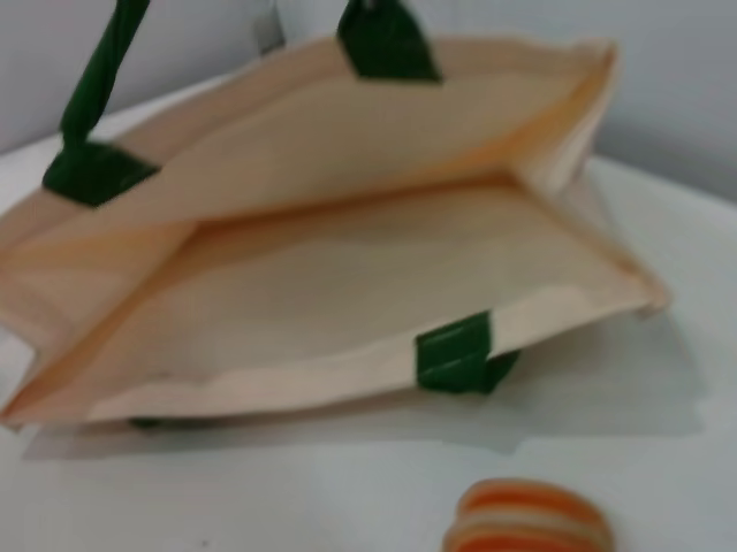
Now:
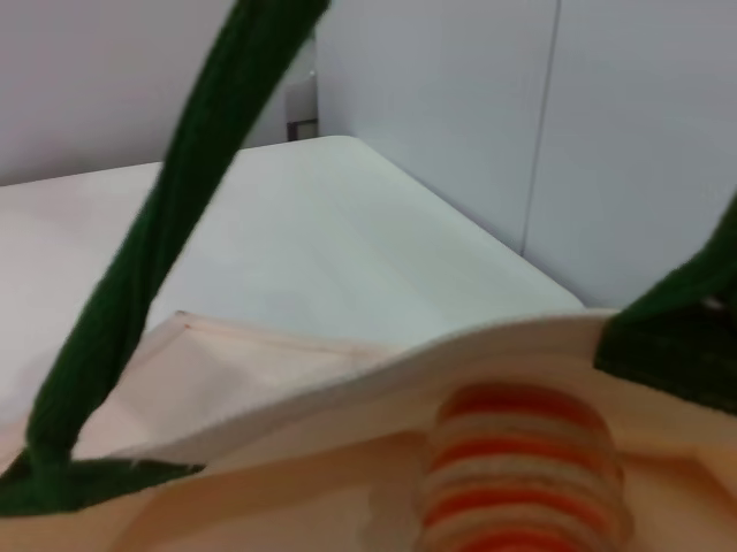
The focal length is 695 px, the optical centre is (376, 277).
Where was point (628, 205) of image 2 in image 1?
[529, 35]
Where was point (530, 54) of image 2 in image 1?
out of view
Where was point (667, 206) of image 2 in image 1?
[553, 26]
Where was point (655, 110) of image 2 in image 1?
out of view
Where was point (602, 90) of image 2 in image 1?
out of view
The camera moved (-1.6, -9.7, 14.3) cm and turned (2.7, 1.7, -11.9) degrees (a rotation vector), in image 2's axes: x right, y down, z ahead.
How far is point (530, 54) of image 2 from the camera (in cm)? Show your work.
Same point in image 1: out of view, so can't triangulate
Depth ≈ 49.3 cm
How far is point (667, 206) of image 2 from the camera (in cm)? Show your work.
Same point in image 1: (553, 26)
Lens distortion: small
Corrected for the turn = (553, 26) rotated by (-2.7, -1.7, 11.9) degrees = (572, 103)
Parallax in y = 103 - 206 = -103 px
Pixels from centre = 103 - 277 = -174 px
Depth = (focal length · move down - pixels from centre · move ahead) / parallax = (695 · (-9.7) - (-174) · 14.3) / (-103) = (-6741.5 - (-2488.2)) / (-103) = -4253.3 / (-103) = 41.3 cm
